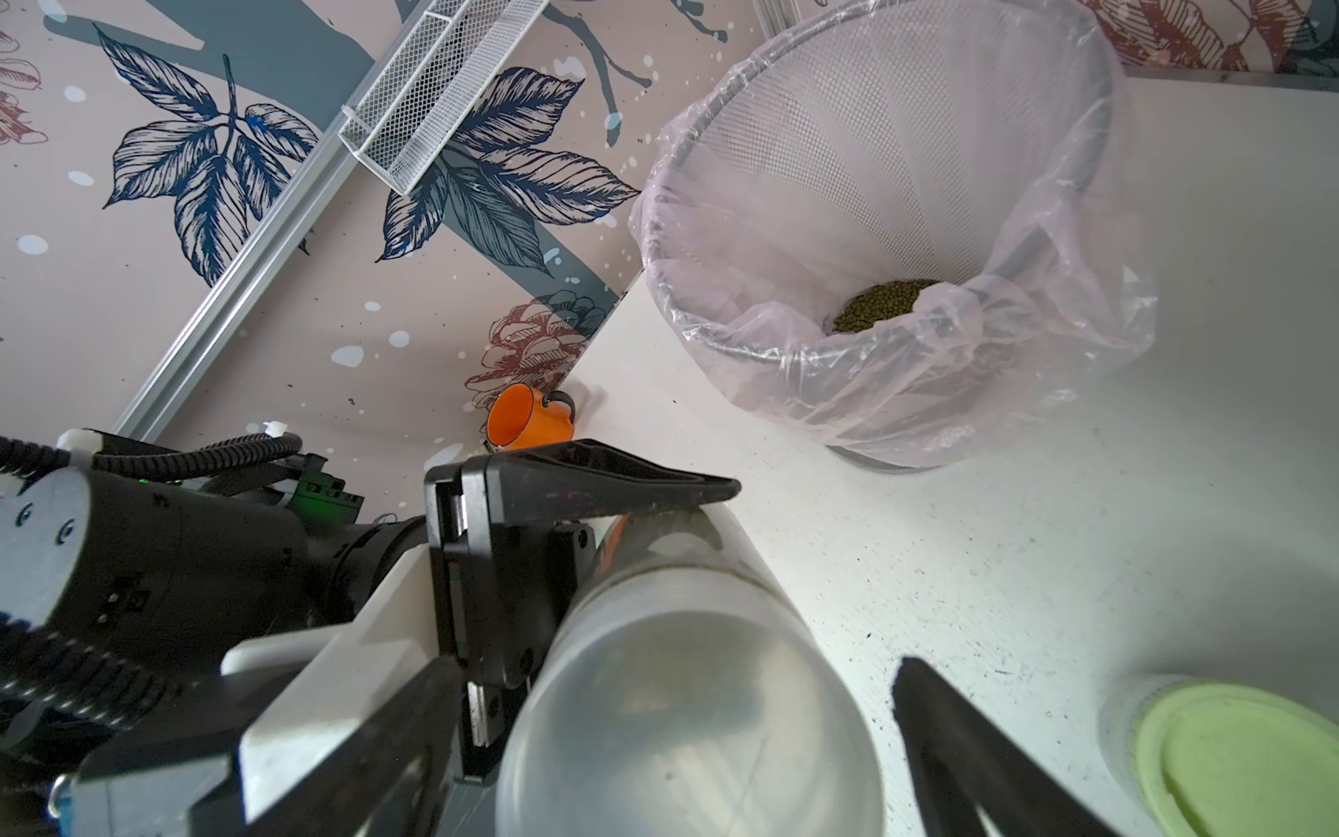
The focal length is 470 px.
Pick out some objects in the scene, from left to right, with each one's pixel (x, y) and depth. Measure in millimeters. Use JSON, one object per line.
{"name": "white wire mesh basket", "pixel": [451, 54], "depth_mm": 477}
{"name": "mesh trash bin", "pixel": [894, 232], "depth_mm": 421}

